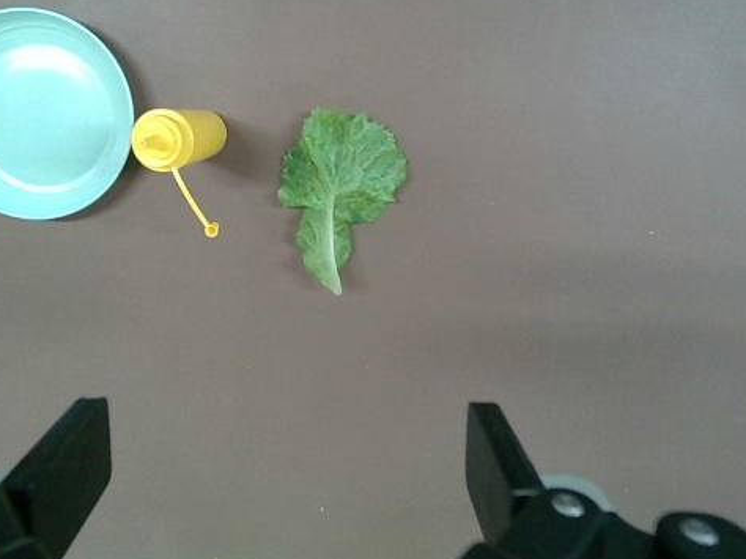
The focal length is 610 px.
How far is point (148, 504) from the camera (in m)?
0.660
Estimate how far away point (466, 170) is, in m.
0.598
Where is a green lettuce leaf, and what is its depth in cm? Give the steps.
Position in the image: (342, 175)
Edges: (299, 246), (372, 121)
Apparent size = √((372 - 299)² + (246 - 121)²) = 145 px
True size ≈ 14.0 cm
Distance = focal length · true size / apparent size = 610 · 14.0 / 145 = 58.9 cm
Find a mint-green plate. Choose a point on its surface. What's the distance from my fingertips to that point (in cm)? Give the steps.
Where the fingertips would meet: at (294, 416), depth ≈ 16.4 cm
Mint-green plate: at (27, 96), depth ≈ 58.6 cm
Forward = object depth - fingertip depth = 58.6 - 16.4 = 42.2 cm
Right of the fingertips ≈ -28.7 cm
Down from the fingertips ≈ -15.5 cm
Straight-line distance = √(forward² + right² + down²) = √(42.2² + (-28.7)² + (-15.5)²) = 53.3 cm
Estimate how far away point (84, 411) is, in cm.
14.0
